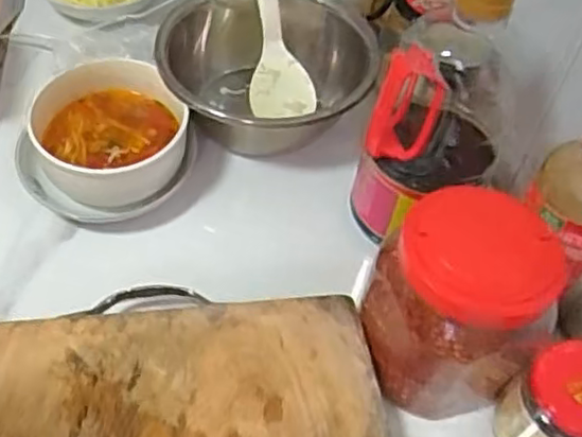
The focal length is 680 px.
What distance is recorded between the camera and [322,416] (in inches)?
19.68

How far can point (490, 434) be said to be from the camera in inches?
21.98

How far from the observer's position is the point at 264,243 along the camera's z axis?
729 millimetres

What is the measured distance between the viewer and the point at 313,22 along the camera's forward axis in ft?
2.835

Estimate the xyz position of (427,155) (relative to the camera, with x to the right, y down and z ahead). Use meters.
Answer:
(0.097, -0.048, 0.532)

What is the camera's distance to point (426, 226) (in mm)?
470

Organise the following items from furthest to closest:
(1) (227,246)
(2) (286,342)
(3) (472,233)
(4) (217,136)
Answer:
(1) (227,246)
(4) (217,136)
(2) (286,342)
(3) (472,233)

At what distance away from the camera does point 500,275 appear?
1.479 feet

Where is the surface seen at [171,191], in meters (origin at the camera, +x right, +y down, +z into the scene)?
(-0.113, -0.025, 0.631)

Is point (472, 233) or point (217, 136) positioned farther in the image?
point (217, 136)

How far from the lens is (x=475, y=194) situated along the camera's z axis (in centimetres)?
48.4

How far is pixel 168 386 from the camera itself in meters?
0.499

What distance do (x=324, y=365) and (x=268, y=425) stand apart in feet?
0.195

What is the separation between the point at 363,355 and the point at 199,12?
14.66 inches

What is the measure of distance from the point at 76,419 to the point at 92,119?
0.977 feet

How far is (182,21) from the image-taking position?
0.681 metres

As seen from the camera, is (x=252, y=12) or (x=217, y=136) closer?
(x=217, y=136)

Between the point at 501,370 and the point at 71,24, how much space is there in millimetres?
573

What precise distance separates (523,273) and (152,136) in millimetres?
343

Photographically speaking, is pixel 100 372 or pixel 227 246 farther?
pixel 227 246

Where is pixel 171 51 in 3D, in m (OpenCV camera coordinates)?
(-0.126, -0.176, 0.695)

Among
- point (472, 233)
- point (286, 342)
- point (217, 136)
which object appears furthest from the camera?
point (217, 136)

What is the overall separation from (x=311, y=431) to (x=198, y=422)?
0.077m
